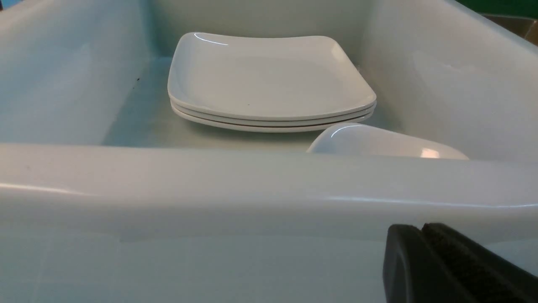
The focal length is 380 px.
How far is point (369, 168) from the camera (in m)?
0.145
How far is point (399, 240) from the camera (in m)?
0.105
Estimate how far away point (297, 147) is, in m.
0.415
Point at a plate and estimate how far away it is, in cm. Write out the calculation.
Pixel: (267, 79)
Edges: (168, 74), (365, 80)
Size in the image = sqrt((365 - 168)**2 + (80 - 74)**2) = 197 px
Actual size ~ 23.9 cm
Depth = focal length * actual size / size in the image = 380 * 23.9 / 197 = 46.1 cm
